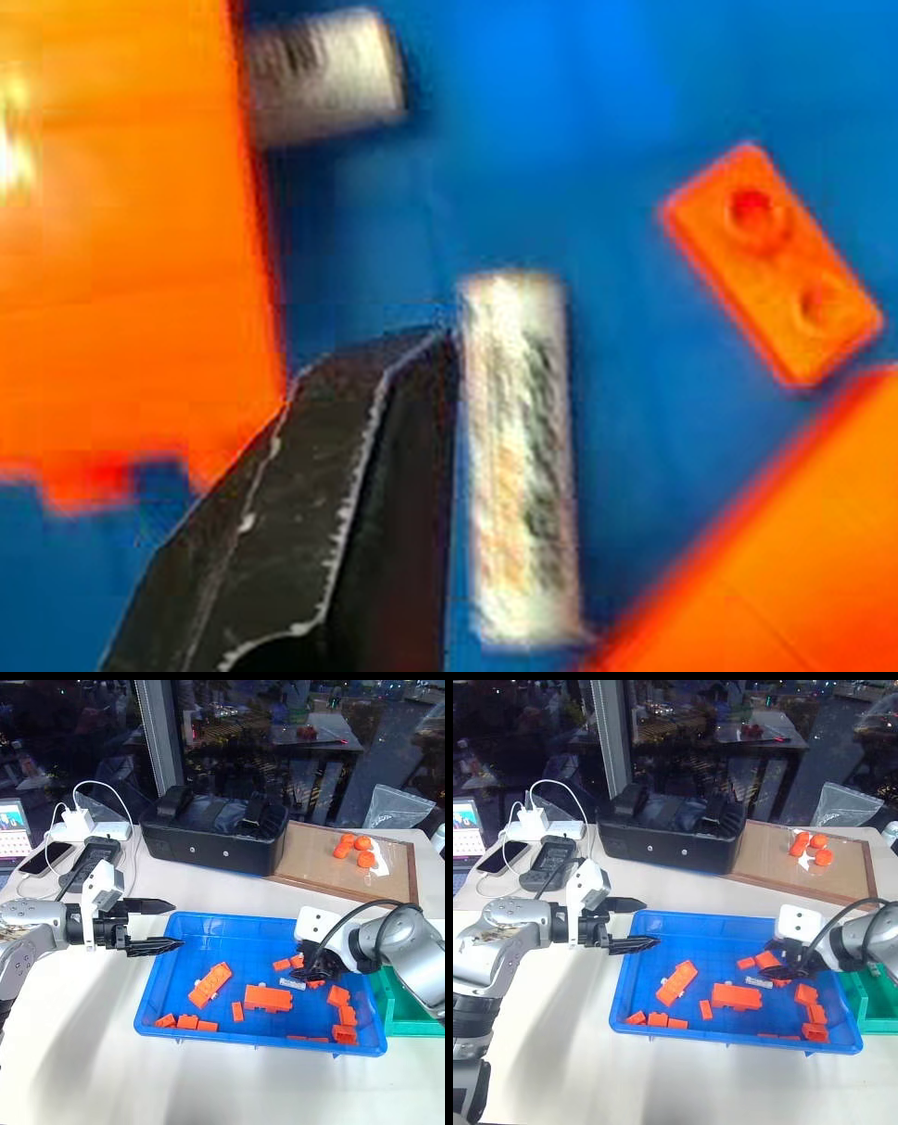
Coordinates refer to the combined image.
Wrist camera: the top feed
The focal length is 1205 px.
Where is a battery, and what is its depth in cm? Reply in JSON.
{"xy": [522, 454], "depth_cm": 14.4}
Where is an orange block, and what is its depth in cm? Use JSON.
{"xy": [805, 566], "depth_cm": 14.4}
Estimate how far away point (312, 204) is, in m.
0.155
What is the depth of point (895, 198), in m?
0.171
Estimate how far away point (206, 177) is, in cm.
12.6
